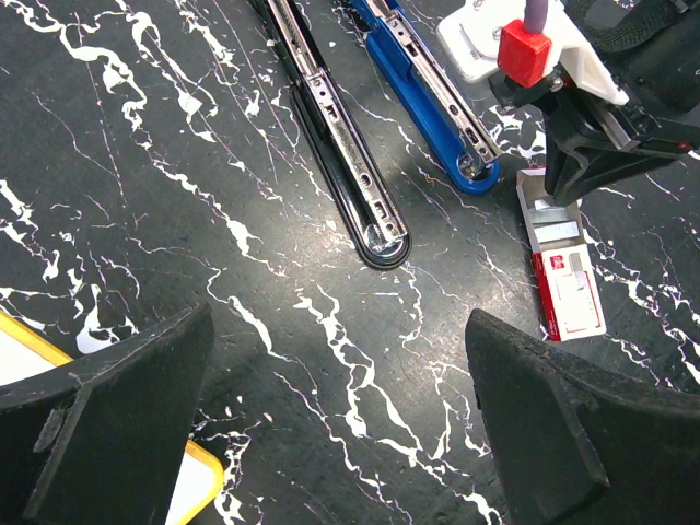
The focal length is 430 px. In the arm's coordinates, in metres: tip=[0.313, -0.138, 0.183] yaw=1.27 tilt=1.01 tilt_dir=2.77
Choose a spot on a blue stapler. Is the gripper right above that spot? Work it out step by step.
Blue stapler: pixel (461, 141)
Going straight down, the gripper lands at: (318, 321)
Offset right in the picture ≈ 0.102 m
Offset up in the picture ≈ 0.131 m
Picture right, in the arm's axes = (cos(yaw), sin(yaw)) = (cos(1.27), sin(1.27)) = (0.296, 0.955)
Picture up, in the arm's axes = (-sin(yaw), cos(yaw)) = (-0.955, 0.296)
Move = offset right × picture right + offset up × picture up = 0.102 × (0.296, 0.955) + 0.131 × (-0.955, 0.296) = (-0.095, 0.136) m
New position = tip + move = (0.313, -0.138) + (-0.095, 0.136) = (0.218, -0.002) m
Distance to move = √((-0.095)² + 0.136²) = 0.166 m
Lined up (within 0.02 m)? 0.166 ≥ 0.02, so no
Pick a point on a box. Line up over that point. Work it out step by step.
Box: pixel (564, 273)
Going straight down, the gripper lands at: (318, 321)
Offset right in the picture ≈ 0.182 m
Offset up in the picture ≈ 0.035 m
Picture right, in the arm's axes = (cos(yaw), sin(yaw)) = (cos(1.27), sin(1.27)) = (0.296, 0.955)
Picture up, in the arm's axes = (-sin(yaw), cos(yaw)) = (-0.955, 0.296)
Move = offset right × picture right + offset up × picture up = 0.182 × (0.296, 0.955) + 0.035 × (-0.955, 0.296) = (0.020, 0.184) m
New position = tip + move = (0.313, -0.138) + (0.020, 0.184) = (0.333, 0.046) m
Distance to move = √(0.020² + 0.184²) = 0.185 m
Lined up before the move (within 0.02 m)? 0.185 ≥ 0.02, so no
